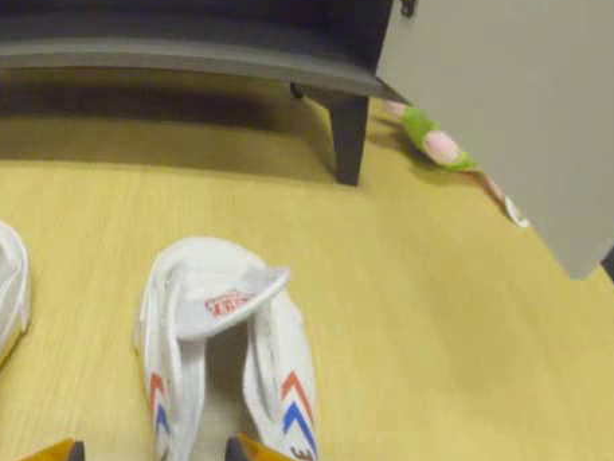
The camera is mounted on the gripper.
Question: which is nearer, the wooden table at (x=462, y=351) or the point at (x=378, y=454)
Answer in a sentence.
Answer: The point at (x=378, y=454) is nearer.

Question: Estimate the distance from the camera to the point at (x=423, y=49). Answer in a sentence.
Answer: Its depth is about 28.1 centimetres.

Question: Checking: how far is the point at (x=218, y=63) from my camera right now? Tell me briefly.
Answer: About 30.3 centimetres.

